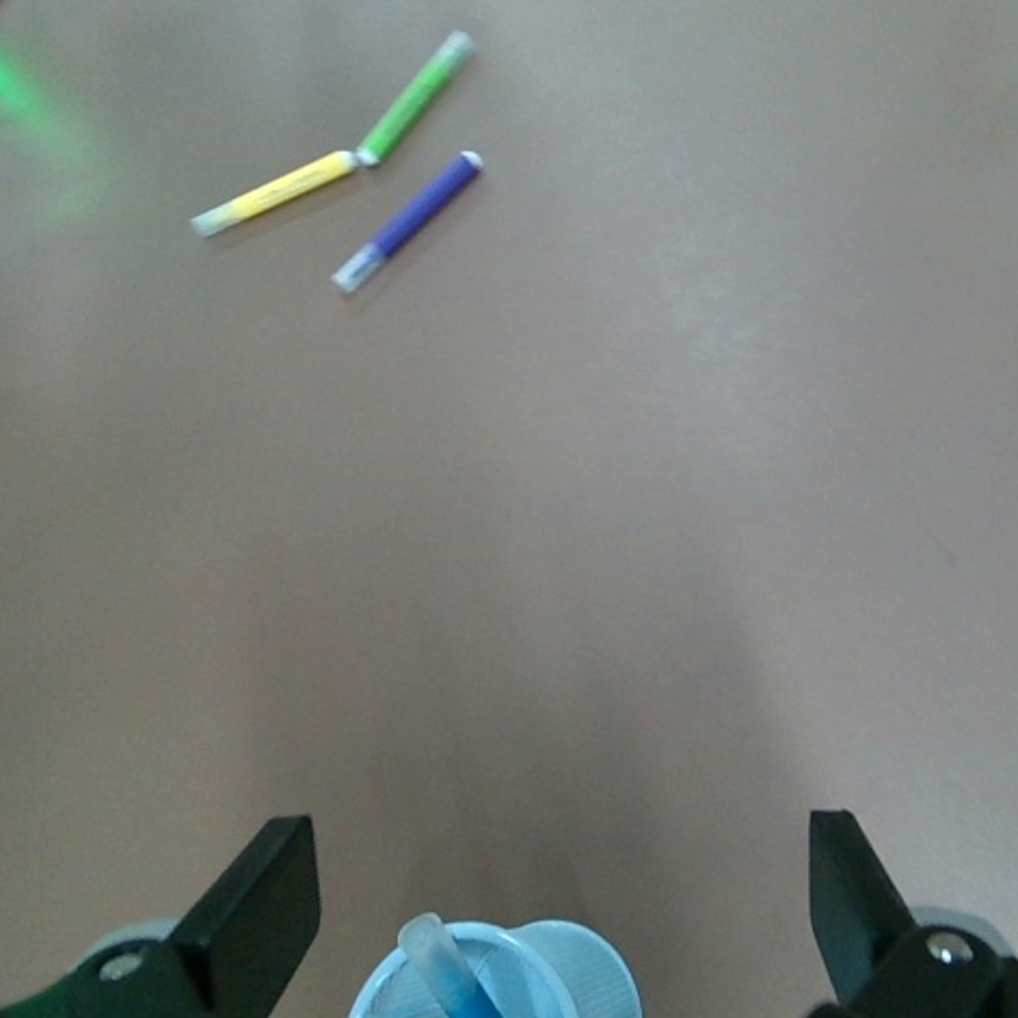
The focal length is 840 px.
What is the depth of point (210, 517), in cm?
52.8
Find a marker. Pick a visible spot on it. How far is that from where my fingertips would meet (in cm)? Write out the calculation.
Where the fingertips would meet: pixel (563, 826), depth ≈ 16.4 cm
Marker: pixel (467, 163), depth ≈ 58.6 cm
Forward = object depth - fingertip depth = 58.6 - 16.4 = 42.2 cm
Right of the fingertips ≈ -9.5 cm
Down from the fingertips ≈ -31.2 cm
Total distance = √(forward² + right² + down²) = √(42.2² + (-9.5)² + (-31.2)²) = 53.3 cm
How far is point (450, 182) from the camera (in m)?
0.582
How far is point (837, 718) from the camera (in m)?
0.383
